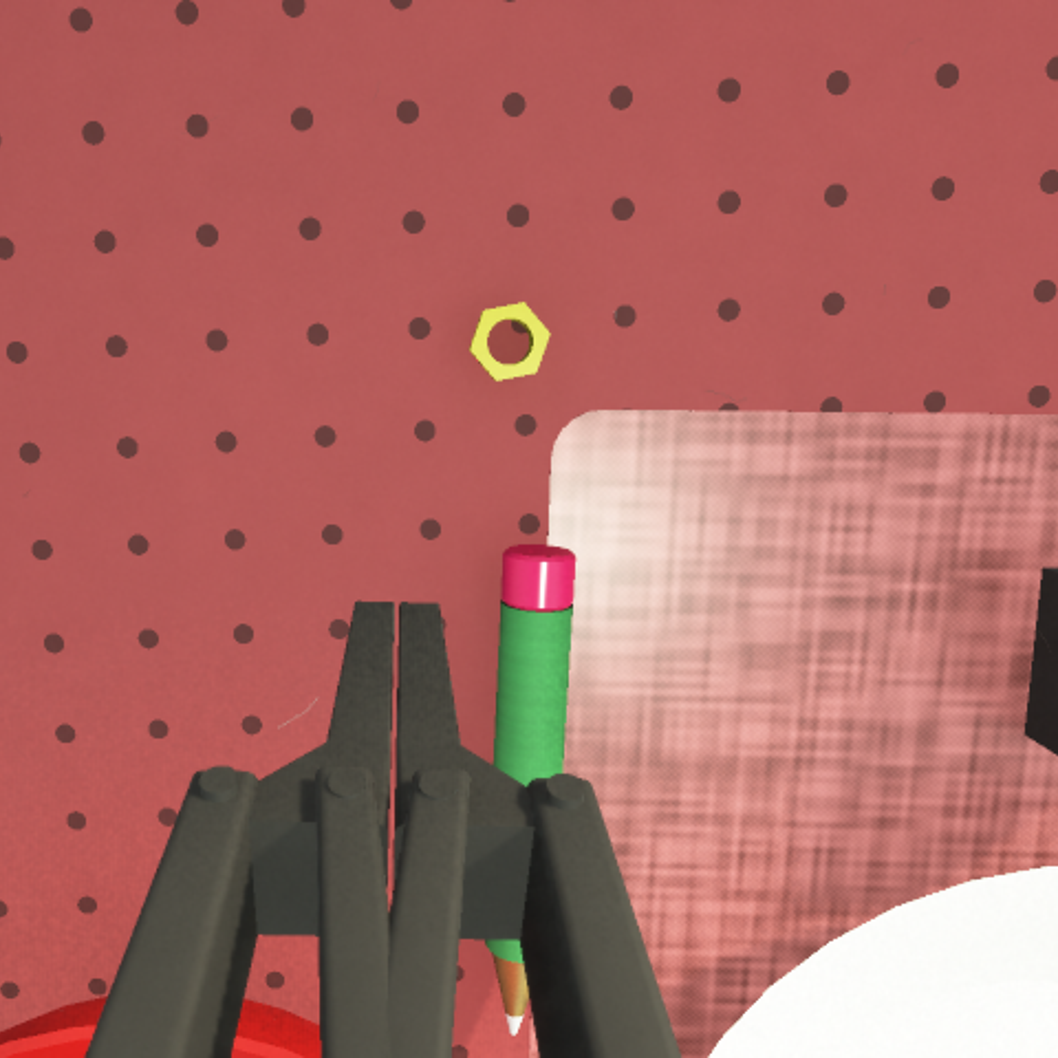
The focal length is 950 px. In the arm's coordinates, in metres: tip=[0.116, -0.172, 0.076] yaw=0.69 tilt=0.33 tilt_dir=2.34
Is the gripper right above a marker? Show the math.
Marker: pixel (530, 699)
Spot straight below the gripper: (407, 555)
Error right in the image ≈ 0.030 m
Error up in the image ≈ -0.030 m
Image right, in the arm's axes = (cos(yaw), sin(yaw)) = (cos(0.69), sin(0.69)) = (0.771, 0.637)
Image up, in the arm's axes = (-sin(yaw), cos(yaw)) = (-0.637, 0.771)
Move = error right × image right + error up × image up = 0.030 × (0.771, 0.637) + (-0.030) × (-0.637, 0.771) = (0.042, -0.004) m
Target = tip + move = (0.116, -0.172) + (0.042, -0.004) = (0.158, -0.176) m
Distance to move = √(0.042² + (-0.004)²) = 0.042 m
Lined up (within 0.02 m)? 0.042 ≥ 0.02, so no
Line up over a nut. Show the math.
Nut: pixel (534, 331)
Spot straight below the gripper: (407, 555)
Error right in the image ≈ 0.028 m
Error up in the image ≈ 0.055 m
Image right, in the arm's axes = (cos(yaw), sin(yaw)) = (cos(0.69), sin(0.69)) = (0.771, 0.637)
Image up, in the arm's axes = (-sin(yaw), cos(yaw)) = (-0.637, 0.771)
Move = error right × image right + error up × image up = 0.028 × (0.771, 0.637) + 0.055 × (-0.637, 0.771) = (-0.013, 0.060) m
Target = tip + move = (0.116, -0.172) + (-0.013, 0.060) = (0.103, -0.112) m
Distance to move = √((-0.013)² + 0.060²) = 0.061 m
Lined up before the move (within 0.02 m)? 0.061 ≥ 0.02, so no
